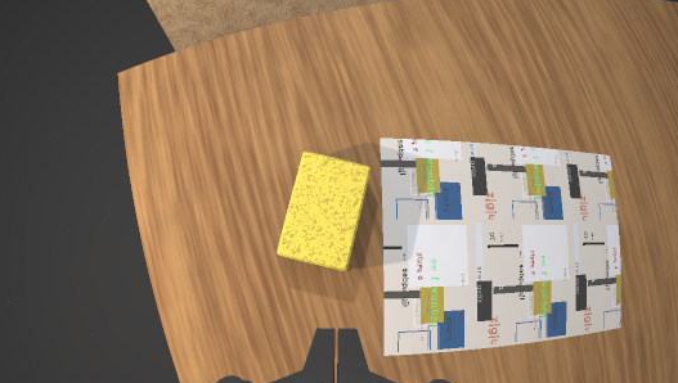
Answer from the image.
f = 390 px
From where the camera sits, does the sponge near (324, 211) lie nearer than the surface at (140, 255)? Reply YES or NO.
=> YES.
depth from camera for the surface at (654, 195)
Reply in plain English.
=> Roughly 397 millimeters from the viewpoint.
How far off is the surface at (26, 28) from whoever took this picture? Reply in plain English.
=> Somewhere near 1153 millimeters.
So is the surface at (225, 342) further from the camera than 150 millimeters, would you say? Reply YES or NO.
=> YES.
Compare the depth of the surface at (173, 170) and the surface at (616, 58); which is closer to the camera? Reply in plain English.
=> The surface at (173, 170) is closer to the camera.
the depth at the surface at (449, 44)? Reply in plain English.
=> Somewhere near 413 millimeters.
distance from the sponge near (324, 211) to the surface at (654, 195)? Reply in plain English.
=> roughly 437 millimeters
